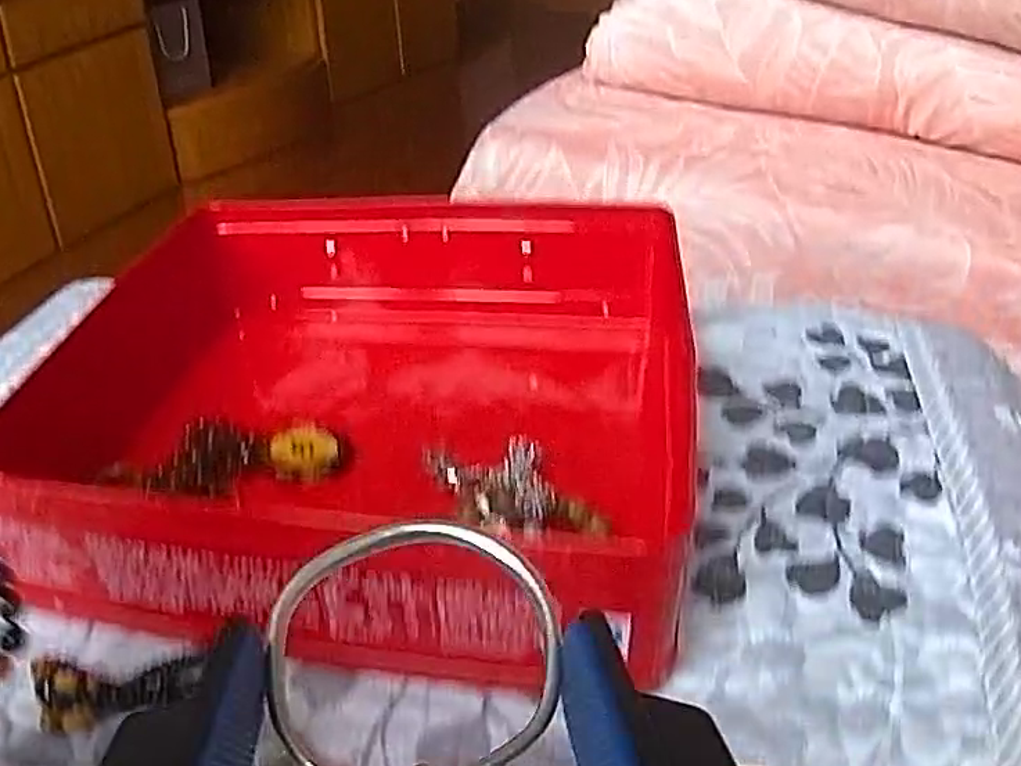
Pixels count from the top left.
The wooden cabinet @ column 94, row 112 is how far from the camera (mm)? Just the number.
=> 1696
